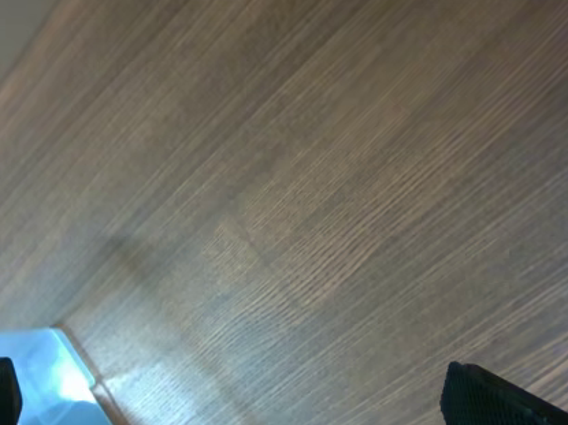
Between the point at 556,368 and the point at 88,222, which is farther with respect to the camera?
the point at 88,222

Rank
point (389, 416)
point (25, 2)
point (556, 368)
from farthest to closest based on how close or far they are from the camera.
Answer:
point (25, 2)
point (389, 416)
point (556, 368)

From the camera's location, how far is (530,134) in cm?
29.8

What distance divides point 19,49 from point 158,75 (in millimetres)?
179

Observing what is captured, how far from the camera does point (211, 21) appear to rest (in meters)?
0.38

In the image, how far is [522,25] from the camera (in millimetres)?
305

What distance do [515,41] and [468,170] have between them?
8.9 centimetres

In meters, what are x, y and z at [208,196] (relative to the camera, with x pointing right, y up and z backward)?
(-0.063, 0.013, -0.363)

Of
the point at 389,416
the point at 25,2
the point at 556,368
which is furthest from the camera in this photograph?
the point at 25,2

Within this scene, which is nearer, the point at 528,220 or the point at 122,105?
the point at 528,220

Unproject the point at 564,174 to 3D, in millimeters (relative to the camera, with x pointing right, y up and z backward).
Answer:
(172, 24, -290)

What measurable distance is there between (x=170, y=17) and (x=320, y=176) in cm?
20.4

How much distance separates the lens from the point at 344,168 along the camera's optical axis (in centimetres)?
33.1

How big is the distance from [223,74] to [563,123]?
0.799ft

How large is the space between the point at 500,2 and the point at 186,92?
9.44 inches

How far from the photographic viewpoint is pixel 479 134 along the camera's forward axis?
1.004 feet

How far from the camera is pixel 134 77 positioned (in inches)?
15.58

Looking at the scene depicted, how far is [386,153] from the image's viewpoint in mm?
323

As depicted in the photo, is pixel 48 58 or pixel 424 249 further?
pixel 48 58

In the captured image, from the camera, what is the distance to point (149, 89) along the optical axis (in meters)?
0.39

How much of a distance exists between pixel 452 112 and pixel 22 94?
0.41 meters

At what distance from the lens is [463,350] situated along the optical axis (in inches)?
11.70

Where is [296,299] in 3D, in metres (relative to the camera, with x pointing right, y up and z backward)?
(0.008, -0.065, -0.333)
